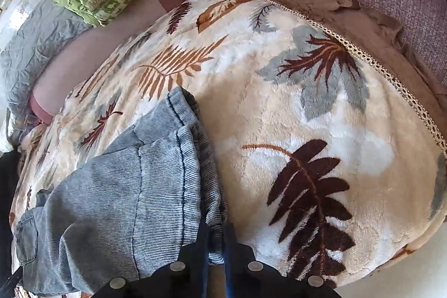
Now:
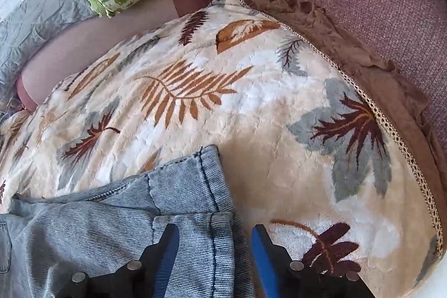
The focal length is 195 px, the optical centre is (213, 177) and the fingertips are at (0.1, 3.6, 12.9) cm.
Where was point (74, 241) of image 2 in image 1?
[86, 193]
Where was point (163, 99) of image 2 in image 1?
[155, 79]
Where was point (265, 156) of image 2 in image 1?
[236, 98]
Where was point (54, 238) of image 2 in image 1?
[70, 200]
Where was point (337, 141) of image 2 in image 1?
[304, 73]
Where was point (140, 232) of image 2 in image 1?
[131, 163]
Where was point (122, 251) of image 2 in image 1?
[121, 186]
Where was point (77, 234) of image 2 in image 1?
[87, 187]
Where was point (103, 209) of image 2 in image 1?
[102, 158]
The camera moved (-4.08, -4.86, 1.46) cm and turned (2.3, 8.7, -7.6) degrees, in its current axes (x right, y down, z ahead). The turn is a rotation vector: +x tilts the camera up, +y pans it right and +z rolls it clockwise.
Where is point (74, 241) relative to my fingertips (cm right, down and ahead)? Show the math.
Match in image 1: (86, 193)
Lens distortion: too large to triangulate
Depth by eye ~ 15.2 cm
Right of the camera ~ -13.9 cm
Down from the camera ~ 6.4 cm
From the fingertips = (right, down, depth) - fingertips = (-13.9, 6.4, 15.2) - (0.1, 3.6, 12.9) = (-14.0, 2.8, 2.3) cm
Would the fingertips close on that exact spot? no
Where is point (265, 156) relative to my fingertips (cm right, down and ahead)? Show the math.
Match in image 1: (236, 98)
Lens distortion: small
Corrected for the turn = (236, 98) rotated by (-2.3, -8.7, 7.6) degrees = (216, 109)
Disparity in x = 216 - 265 = -49 px
Pixels from centre = 216 - 213 = 3 px
Depth = (focal length * move right - pixels from centre * move ahead) / disparity = (195 * (-4.08) - 3 * 1.46) / (-49) = (-795.6 - 4.38) / (-49) = -799.98 / (-49) = 16.3 cm
Right of the camera ~ 4.5 cm
Down from the camera ~ -1.7 cm
From the fingertips = (right, down, depth) - fingertips = (4.5, -1.7, 16.3) - (0.1, 3.6, 12.9) = (4.4, -5.3, 3.4) cm
Would the fingertips close on that exact spot? no
